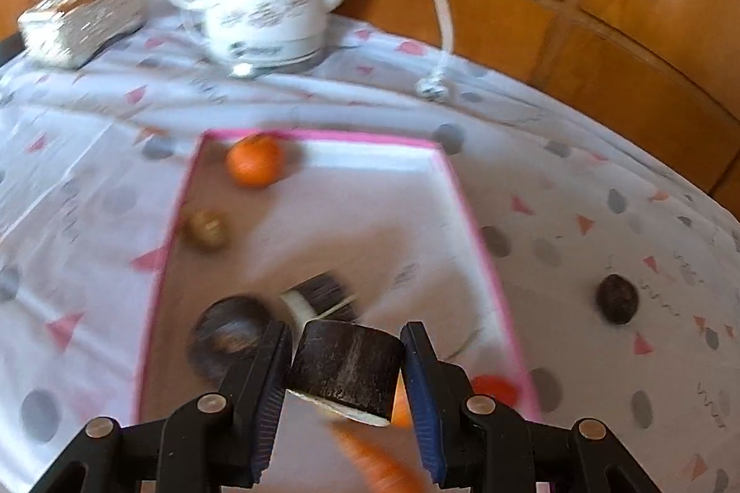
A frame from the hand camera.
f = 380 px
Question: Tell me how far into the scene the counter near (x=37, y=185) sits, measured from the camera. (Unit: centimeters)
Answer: About 24.7 centimeters.

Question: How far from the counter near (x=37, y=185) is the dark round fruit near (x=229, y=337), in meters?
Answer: Around 0.242 meters.

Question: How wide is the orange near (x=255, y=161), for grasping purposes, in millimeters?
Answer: Maybe 42 millimeters.

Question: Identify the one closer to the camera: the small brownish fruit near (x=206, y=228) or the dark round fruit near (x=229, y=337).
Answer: Looks like the dark round fruit.

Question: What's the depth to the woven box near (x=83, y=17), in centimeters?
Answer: The woven box near (x=83, y=17) sits about 35.5 centimeters away.

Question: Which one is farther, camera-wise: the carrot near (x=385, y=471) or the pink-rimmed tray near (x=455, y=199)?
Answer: The pink-rimmed tray sits farther back.

